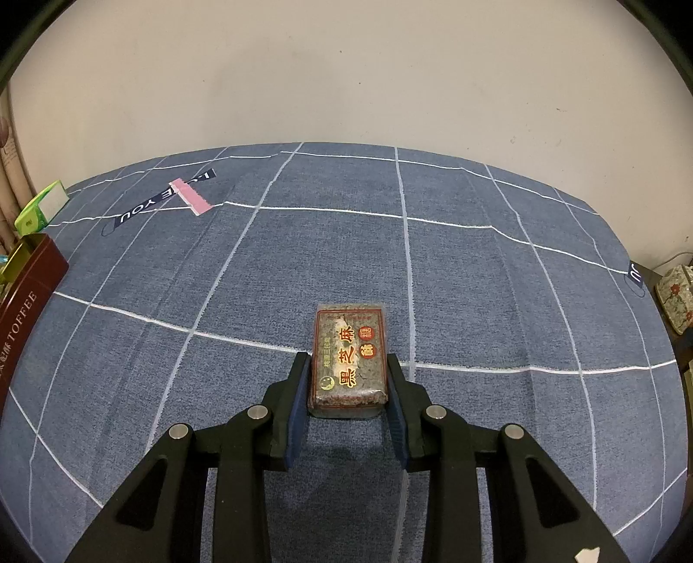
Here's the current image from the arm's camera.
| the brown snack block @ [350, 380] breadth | 3.0 cm |
